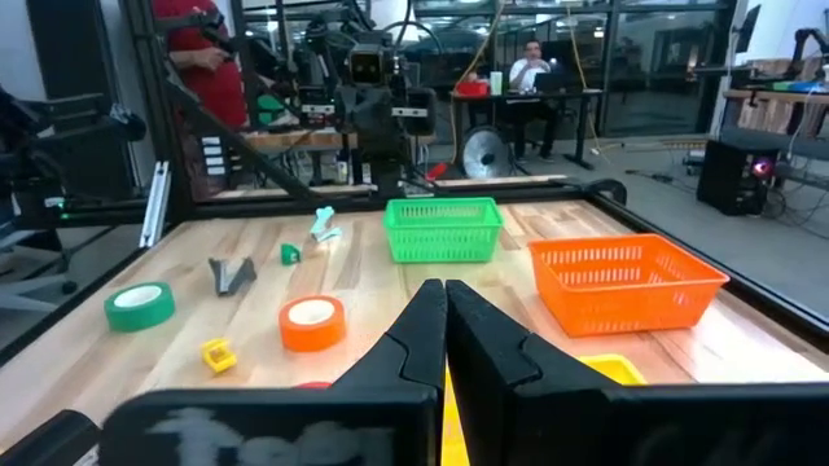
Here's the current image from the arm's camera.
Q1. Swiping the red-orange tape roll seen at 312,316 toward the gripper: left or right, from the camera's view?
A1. right

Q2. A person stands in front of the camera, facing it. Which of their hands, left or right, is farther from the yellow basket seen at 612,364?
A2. right

